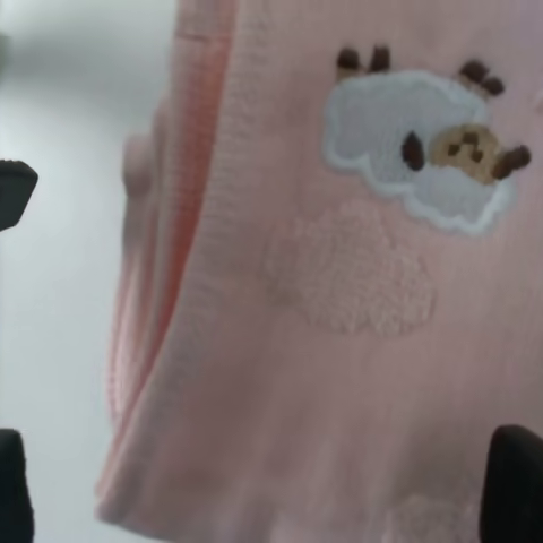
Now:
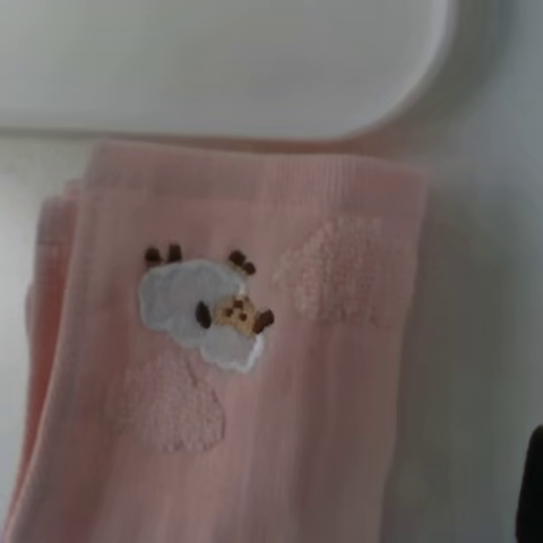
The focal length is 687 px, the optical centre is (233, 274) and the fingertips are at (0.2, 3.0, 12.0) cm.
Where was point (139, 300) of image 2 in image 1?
[324, 123]
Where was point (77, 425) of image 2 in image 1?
[229, 287]
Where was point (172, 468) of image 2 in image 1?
[351, 354]
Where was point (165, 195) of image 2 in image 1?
out of view
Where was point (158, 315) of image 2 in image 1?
[349, 146]
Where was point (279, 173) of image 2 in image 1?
out of view
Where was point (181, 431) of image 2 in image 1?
[369, 306]
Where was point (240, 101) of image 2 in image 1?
out of view
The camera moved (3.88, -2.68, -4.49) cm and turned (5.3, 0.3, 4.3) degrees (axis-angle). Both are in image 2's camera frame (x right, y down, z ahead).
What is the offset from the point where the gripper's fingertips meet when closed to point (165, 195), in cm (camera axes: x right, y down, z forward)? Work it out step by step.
Match in image 1: out of view, so can't triangulate
Estimated depth ≈ 18.5 cm
Right of the camera = (x - centre x) * depth / focal length = (165 - 233) * 18.5 / 687 = -1.8 cm
Down from the camera = (y - centre y) * depth / focal length = (195 - 274) * 18.5 / 687 = -2.1 cm
Offset = (right, down, depth) - fingertips = (-1.8, -2.1, 18.5) - (0.2, 3.0, 12.0) = (-2.0, -5.1, 6.5) cm
Is that point where the fingertips would close? no
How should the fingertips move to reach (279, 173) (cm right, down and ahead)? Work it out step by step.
Match in image 1: out of view, so can't triangulate
Estimated depth ≈ 17.6 cm
Right of the camera = (x - centre x) * depth / focal length = (279 - 233) * 17.6 / 687 = 1.2 cm
Down from the camera = (y - centre y) * depth / focal length = (173 - 274) * 17.6 / 687 = -2.6 cm
Offset = (right, down, depth) - fingertips = (1.2, -2.6, 17.6) - (0.2, 3.0, 12.0) = (1.0, -5.6, 5.6) cm
Is that point where the fingertips would close? no
